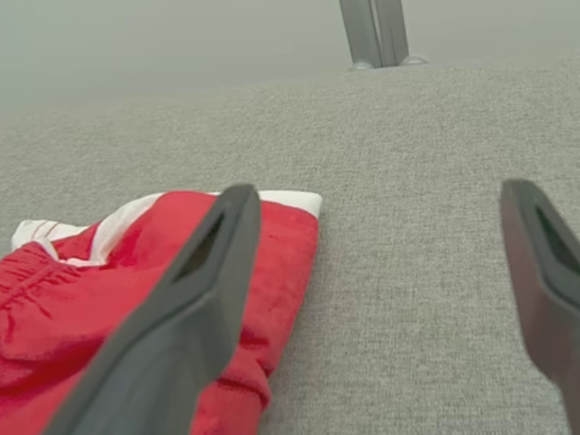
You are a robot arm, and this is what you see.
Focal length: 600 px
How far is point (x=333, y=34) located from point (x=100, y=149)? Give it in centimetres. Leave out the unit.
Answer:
40.5
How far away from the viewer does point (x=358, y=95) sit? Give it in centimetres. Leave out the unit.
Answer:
40.3
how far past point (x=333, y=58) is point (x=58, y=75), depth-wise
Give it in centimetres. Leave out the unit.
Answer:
12.1
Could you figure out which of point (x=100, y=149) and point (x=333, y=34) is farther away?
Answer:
point (x=333, y=34)
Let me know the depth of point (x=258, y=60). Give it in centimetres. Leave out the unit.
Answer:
78.3
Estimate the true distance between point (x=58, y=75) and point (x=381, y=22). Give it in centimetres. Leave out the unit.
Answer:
47.0
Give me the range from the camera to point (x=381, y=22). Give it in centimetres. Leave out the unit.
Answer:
71.2
